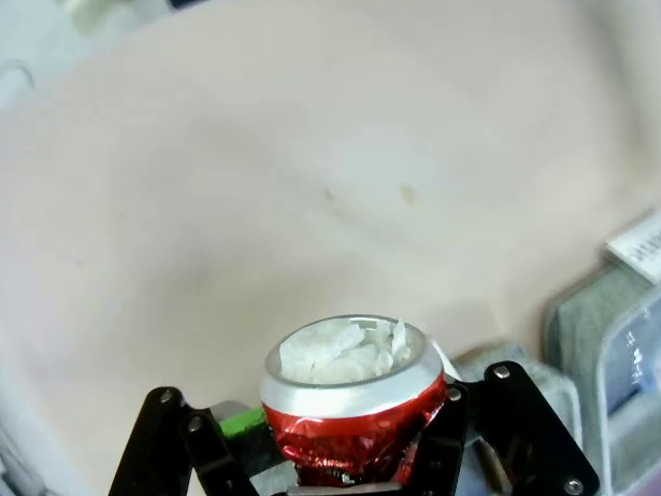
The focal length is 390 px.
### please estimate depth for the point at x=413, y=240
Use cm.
28.8 cm.

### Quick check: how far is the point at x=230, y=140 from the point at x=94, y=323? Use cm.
17.3 cm.

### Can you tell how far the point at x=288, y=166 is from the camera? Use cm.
26.5 cm.

